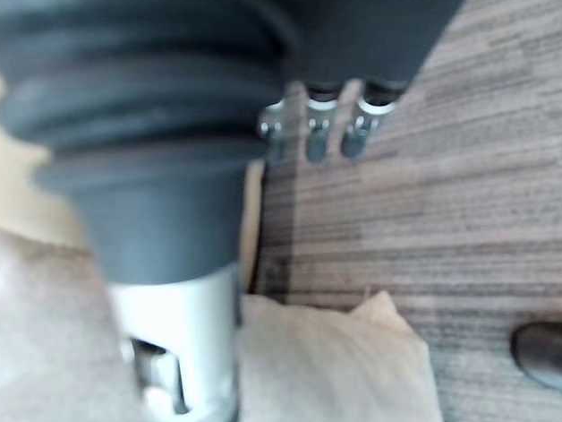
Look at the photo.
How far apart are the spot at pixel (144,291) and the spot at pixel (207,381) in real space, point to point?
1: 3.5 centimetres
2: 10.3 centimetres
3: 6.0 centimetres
1

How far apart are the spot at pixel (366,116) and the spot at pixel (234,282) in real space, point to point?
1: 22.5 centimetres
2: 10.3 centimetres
2

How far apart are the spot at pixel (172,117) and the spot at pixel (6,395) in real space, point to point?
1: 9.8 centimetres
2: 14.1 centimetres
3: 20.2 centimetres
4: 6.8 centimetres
2

